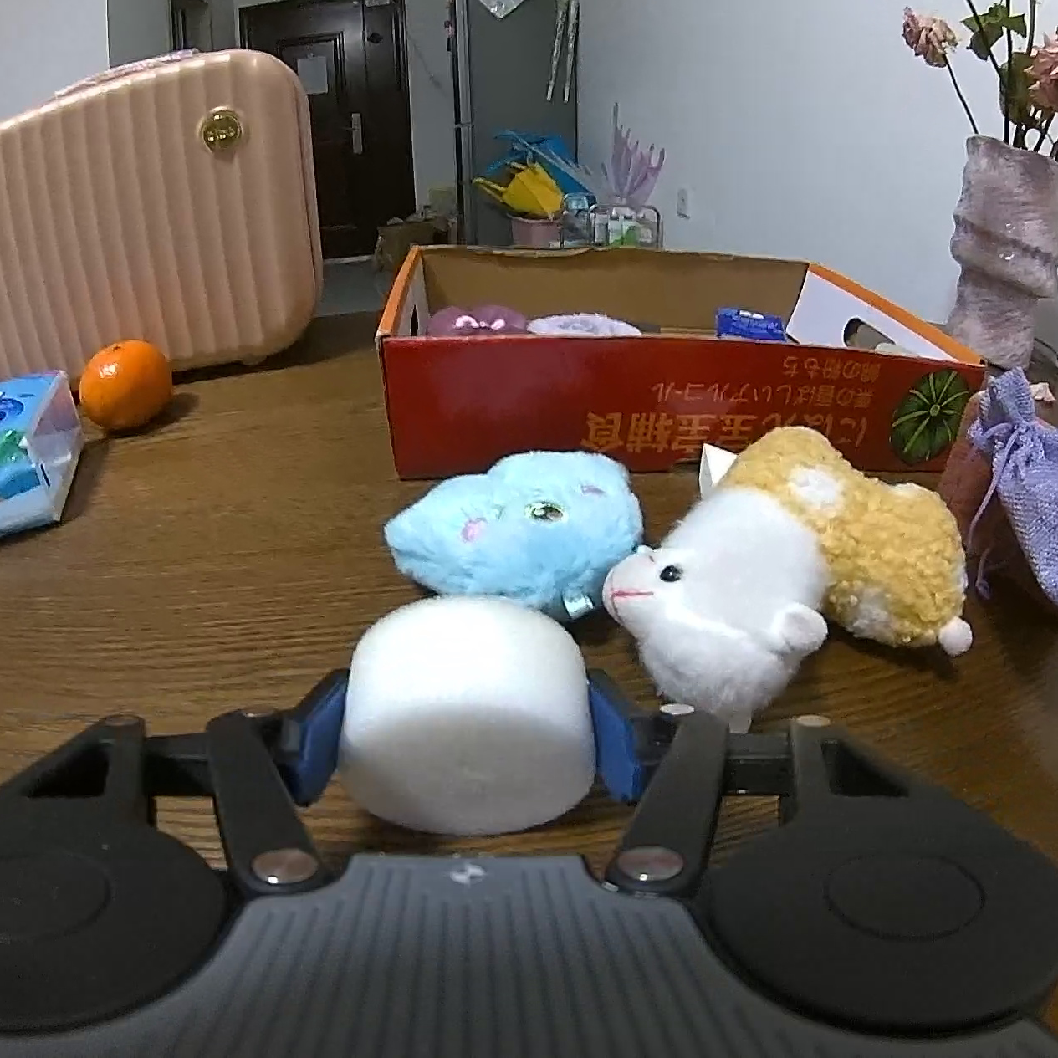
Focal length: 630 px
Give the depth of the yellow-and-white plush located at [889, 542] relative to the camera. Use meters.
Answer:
Approximately 0.169 m
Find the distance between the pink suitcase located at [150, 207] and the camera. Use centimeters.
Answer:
Approximately 33.9 cm
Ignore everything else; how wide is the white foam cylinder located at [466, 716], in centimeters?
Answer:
Approximately 5.1 cm
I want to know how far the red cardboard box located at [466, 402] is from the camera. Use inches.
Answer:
Approximately 10.6 in
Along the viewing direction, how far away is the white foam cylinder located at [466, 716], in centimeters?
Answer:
Approximately 11.8 cm
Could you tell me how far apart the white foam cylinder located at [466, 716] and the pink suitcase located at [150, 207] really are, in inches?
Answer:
Approximately 15.7 in
